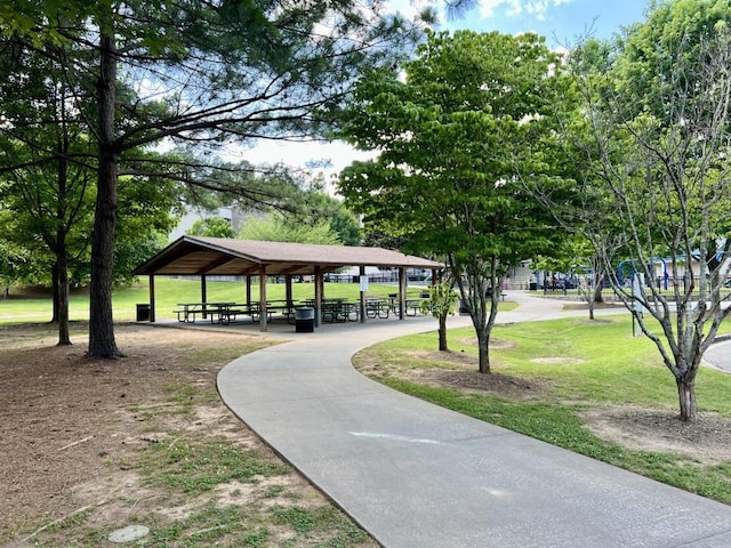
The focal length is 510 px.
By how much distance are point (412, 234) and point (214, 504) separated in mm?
6162

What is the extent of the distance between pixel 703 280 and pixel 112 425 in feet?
21.5

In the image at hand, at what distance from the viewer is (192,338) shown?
14.4 metres

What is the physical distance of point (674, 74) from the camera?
5.40 m

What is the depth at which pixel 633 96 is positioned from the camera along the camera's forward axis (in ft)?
21.7

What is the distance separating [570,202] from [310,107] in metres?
4.51

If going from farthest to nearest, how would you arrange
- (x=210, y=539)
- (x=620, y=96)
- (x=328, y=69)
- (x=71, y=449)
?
(x=328, y=69) > (x=620, y=96) > (x=71, y=449) > (x=210, y=539)

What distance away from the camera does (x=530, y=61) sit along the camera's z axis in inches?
291

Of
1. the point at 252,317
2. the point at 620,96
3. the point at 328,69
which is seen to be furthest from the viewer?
the point at 252,317

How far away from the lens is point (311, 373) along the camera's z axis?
834 centimetres

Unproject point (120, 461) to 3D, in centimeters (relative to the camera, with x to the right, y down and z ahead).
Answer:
(-206, 158, 427)

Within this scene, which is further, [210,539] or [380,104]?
[380,104]

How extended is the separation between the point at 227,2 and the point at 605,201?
483cm

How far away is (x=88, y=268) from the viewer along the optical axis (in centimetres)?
2495

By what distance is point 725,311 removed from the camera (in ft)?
17.6

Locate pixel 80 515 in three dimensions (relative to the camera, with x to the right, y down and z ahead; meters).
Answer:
(-1.83, 1.55, 3.27)

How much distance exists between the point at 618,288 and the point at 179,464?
17.2 ft

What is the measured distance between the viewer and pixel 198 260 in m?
19.9

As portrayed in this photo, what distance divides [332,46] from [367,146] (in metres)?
1.51

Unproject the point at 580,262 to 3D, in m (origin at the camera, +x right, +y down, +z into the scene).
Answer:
(8.97, -0.50, 21.22)

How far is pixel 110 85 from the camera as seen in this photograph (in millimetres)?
9773

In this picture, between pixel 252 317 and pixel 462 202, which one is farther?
pixel 252 317

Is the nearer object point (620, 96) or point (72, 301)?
point (620, 96)
